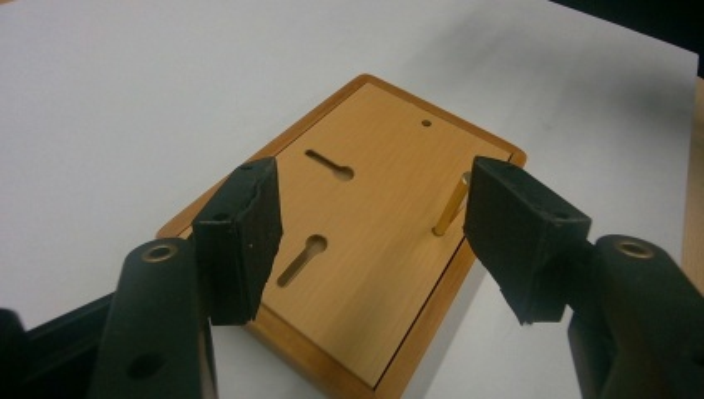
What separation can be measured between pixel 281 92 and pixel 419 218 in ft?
0.482

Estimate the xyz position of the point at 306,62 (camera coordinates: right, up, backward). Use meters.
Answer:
(-0.035, 0.109, -0.287)

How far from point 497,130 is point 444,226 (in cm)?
12.7

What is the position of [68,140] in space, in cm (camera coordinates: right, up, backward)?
(-16.5, 3.4, -20.9)

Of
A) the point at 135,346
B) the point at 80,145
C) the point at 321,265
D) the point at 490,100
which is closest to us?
the point at 135,346

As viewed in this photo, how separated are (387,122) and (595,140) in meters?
0.166

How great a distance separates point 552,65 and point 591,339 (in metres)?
0.334

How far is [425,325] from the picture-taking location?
0.475 feet

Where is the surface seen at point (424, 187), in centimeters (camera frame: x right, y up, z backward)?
(3.9, 0.6, -18.9)

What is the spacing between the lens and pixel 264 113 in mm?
242

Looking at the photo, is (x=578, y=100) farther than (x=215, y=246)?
Yes

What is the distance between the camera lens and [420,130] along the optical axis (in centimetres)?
21.6

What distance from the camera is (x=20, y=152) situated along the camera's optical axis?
200 millimetres

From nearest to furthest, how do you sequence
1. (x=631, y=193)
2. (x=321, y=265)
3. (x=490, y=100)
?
(x=321, y=265) < (x=631, y=193) < (x=490, y=100)

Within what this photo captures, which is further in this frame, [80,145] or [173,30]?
[173,30]

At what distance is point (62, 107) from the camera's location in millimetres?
225

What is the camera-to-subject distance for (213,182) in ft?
0.662

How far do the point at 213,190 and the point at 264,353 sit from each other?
3.60 inches

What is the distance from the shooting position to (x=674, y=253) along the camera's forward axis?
0.677ft

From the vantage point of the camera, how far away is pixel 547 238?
0.074m

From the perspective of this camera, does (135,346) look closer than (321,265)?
Yes

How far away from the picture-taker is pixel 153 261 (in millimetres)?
69

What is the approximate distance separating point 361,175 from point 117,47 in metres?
0.226
